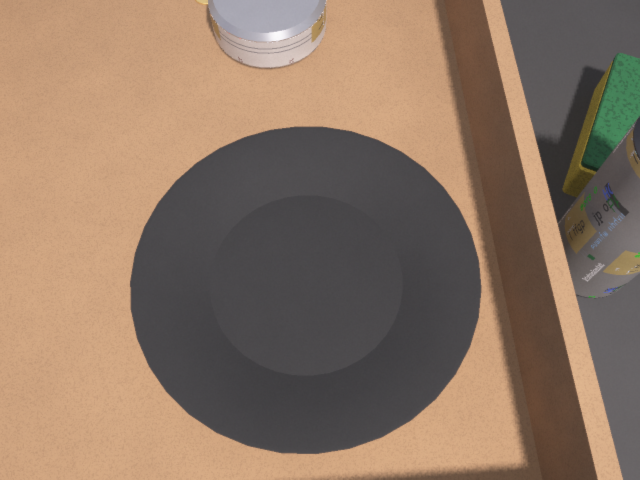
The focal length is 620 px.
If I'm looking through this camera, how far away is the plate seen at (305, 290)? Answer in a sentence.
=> It's 37.8 cm away.
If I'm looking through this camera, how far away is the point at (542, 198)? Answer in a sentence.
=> It's 32.7 cm away.
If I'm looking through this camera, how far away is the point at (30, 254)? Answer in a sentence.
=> It's 39.4 cm away.
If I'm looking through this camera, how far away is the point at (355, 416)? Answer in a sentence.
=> It's 33.6 cm away.
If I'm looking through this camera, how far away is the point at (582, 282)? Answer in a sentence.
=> It's 36.4 cm away.
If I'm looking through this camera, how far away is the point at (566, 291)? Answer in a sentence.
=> It's 30.5 cm away.
